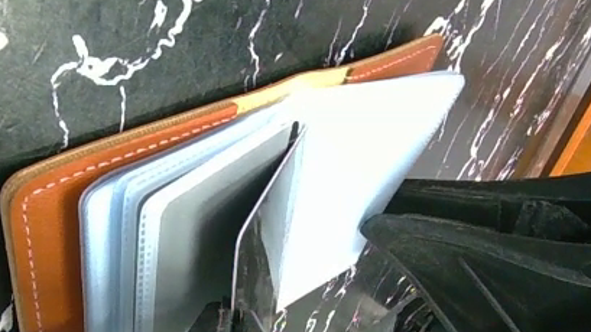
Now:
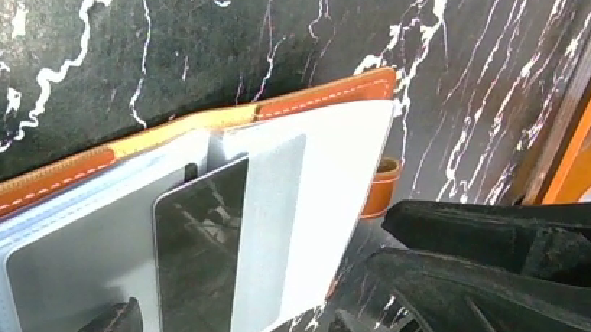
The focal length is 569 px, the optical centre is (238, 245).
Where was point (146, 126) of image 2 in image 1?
[258, 64]
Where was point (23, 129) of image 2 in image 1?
[161, 47]
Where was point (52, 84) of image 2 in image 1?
[193, 3]
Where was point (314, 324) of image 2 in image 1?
[342, 291]
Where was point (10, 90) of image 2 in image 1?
[159, 3]
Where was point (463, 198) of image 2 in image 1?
[477, 177]
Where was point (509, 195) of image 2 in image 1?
[511, 181]
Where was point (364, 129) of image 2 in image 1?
[440, 87]
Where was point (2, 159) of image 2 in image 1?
[137, 77]
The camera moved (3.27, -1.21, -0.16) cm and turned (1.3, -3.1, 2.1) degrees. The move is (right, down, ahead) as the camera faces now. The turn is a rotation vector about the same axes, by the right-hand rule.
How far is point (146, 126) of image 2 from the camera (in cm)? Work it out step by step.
Same point in image 1: (258, 64)
Lens distortion: small
Without the rotation = (258, 64) rotated by (-1.3, 3.1, -2.1) degrees = (282, 76)
Shift in x = 282 − 146 = 136 px
Pixels from centre = 282 − 238 = 44 px
Depth = (focal length × move right − pixels from centre × move ahead) / shift = (569 × 3.27 − 44 × (-0.16)) / 136 = (1860.63 − (-7.04)) / 136 = 1867.67 / 136 = 13.7 cm
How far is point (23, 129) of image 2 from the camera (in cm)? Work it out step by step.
Same point in image 1: (161, 47)
Lens distortion: small
Without the rotation = (161, 47) rotated by (-1.3, 3.1, -2.1) degrees = (186, 65)
Shift in x = 186 − 23 = 163 px
Pixels from centre = 186 − 238 = -52 px
Depth = (focal length × move right − pixels from centre × move ahead) / shift = (569 × 3.27 − (-52) × (-0.16)) / 163 = (1860.63 − 8.32) / 163 = 1852.31 / 163 = 11.4 cm
